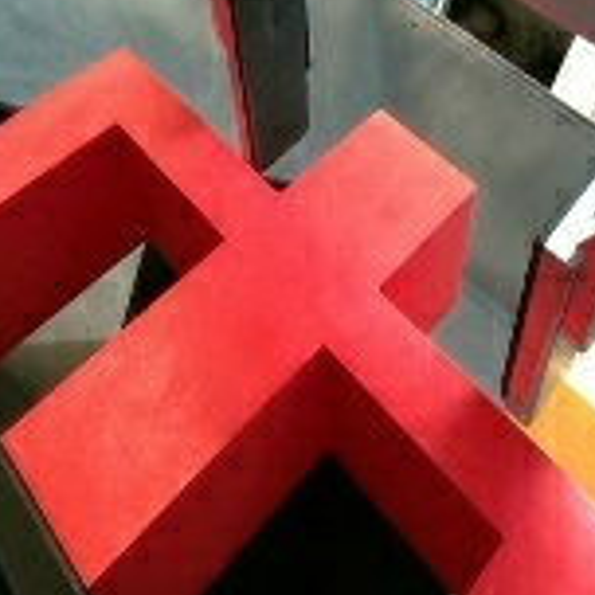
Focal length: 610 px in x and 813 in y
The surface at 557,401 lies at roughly 0.237 metres from the camera.
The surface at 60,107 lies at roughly 0.159 metres from the camera.
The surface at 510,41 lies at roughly 3.029 metres from the camera.
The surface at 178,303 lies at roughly 0.125 metres from the camera.
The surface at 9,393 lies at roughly 0.161 metres from the camera.
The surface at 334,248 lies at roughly 0.129 metres from the camera.
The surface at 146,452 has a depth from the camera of 0.108 metres.
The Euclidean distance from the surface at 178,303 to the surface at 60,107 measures 0.060 metres.
